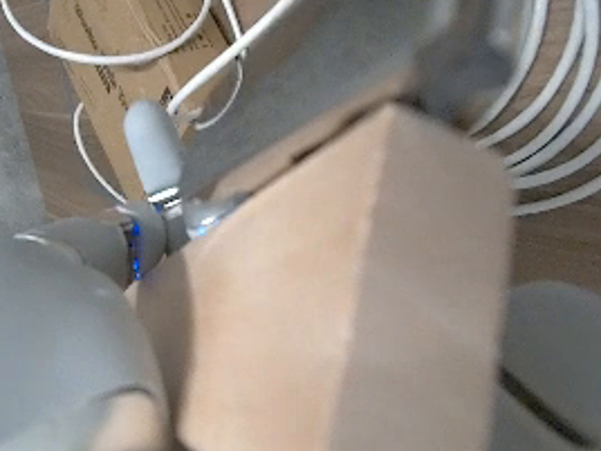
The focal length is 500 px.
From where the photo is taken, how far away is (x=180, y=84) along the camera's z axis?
34.5cm

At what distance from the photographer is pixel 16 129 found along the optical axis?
798 millimetres

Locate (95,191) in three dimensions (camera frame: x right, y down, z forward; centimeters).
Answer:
(-29.3, -4.4, 67.0)

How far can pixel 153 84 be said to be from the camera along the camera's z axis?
36.0 centimetres

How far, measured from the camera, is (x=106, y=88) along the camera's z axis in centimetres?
41.4

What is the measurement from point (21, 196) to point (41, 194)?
35 millimetres

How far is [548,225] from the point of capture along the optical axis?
0.919ft

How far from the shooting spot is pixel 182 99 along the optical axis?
1.149 feet

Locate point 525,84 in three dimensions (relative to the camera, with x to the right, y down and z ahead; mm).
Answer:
(107, -63, 267)

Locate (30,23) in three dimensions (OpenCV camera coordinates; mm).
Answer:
(-381, -261, 654)

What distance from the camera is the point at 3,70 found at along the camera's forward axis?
2.522 ft

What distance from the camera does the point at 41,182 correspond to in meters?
0.824

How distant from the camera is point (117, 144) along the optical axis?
0.430m
